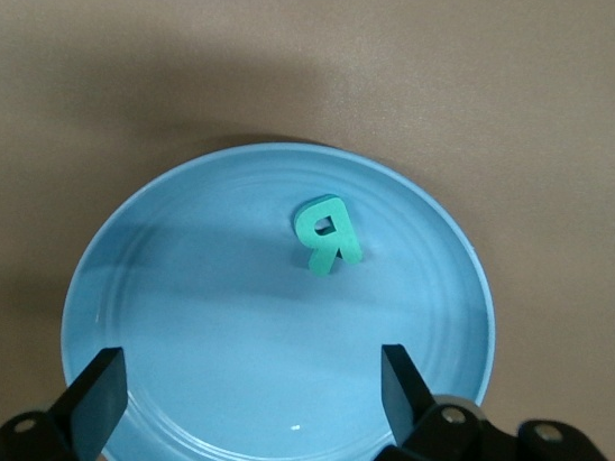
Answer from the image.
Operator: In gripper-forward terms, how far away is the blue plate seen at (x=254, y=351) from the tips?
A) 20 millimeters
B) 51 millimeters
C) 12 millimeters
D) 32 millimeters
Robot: B
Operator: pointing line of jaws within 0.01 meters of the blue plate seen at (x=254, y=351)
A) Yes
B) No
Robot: B
